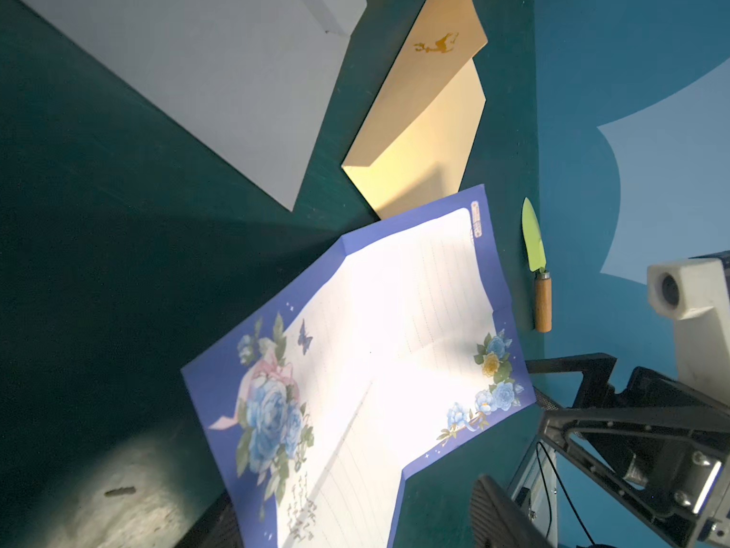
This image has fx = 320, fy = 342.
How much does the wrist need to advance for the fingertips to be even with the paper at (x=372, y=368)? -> 10 cm
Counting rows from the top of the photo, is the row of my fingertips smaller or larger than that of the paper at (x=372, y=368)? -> Larger
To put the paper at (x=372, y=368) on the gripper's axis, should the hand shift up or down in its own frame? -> Down
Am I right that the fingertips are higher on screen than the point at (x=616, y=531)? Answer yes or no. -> Yes
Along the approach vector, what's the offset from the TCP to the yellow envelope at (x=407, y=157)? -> 18 cm
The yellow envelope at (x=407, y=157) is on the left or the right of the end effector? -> Right
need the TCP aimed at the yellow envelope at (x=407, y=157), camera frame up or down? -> Up
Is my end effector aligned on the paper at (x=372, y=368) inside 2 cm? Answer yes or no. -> No
